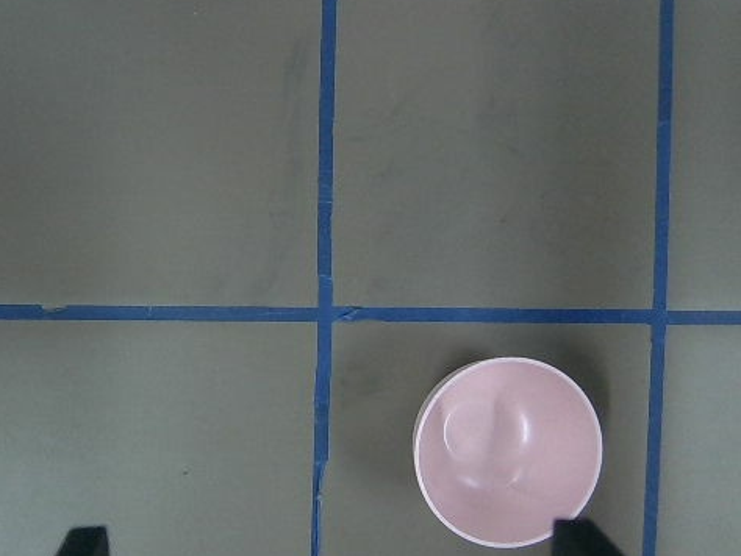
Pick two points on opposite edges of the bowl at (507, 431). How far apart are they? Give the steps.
Actual span: about 12.0 cm
Edge pixels: (507, 358), (507, 547)
Span in pixels = 547 - 358 = 189 px
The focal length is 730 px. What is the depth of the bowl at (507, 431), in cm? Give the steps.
Depth = focal length * actual span / span in pixels = 730 * 12.0 / 189 = 46.3 cm
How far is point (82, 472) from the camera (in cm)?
48.7
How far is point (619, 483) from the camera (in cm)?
50.9
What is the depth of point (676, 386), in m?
0.508
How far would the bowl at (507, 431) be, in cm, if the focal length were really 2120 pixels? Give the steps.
Depth = focal length * actual span / span in pixels = 2120 * 12.0 / 189 = 134.6 cm
